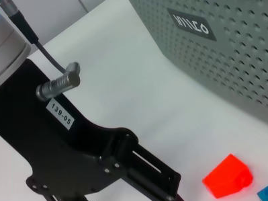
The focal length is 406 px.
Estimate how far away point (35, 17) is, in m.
0.689
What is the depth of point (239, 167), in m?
0.298
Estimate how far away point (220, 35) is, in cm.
27.8
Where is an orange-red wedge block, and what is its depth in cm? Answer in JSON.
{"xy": [227, 175], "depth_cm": 29.7}
